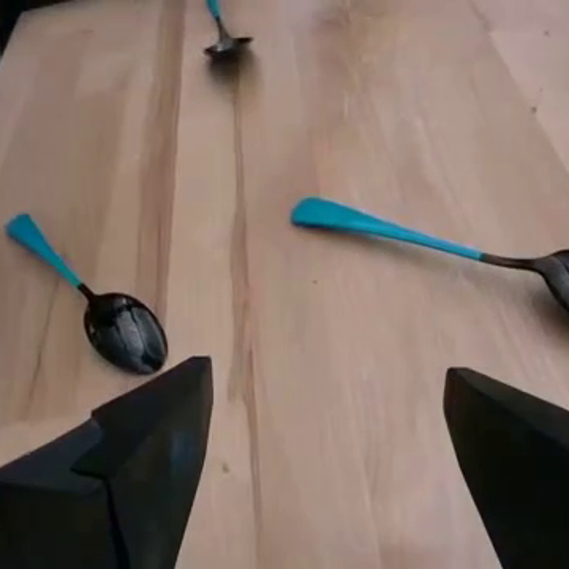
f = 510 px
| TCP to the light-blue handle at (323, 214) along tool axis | 0.191 metres |
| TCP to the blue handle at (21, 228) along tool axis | 0.231 metres |
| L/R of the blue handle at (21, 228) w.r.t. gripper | left |
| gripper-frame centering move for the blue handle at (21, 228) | left: 0.185 metres, down: 0.026 metres |
